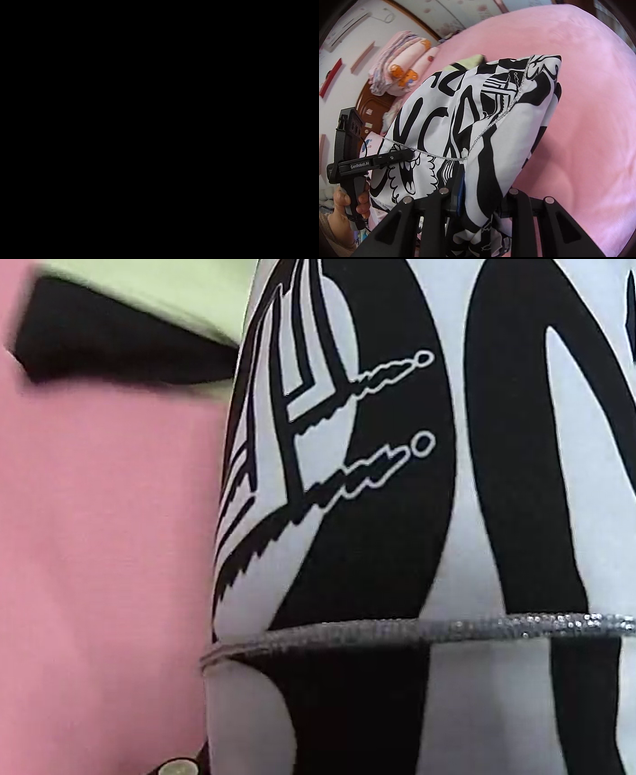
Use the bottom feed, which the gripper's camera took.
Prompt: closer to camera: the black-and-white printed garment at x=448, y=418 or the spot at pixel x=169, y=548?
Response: the black-and-white printed garment at x=448, y=418

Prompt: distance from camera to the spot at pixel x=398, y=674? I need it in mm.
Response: approximately 59mm

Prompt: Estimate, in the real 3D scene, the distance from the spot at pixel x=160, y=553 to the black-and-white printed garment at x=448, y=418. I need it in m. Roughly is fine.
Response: approximately 0.22m

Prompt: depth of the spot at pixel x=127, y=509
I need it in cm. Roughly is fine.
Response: approximately 27cm

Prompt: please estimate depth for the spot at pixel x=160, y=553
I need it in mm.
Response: approximately 263mm

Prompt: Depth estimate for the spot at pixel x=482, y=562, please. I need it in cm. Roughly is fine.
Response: approximately 6cm

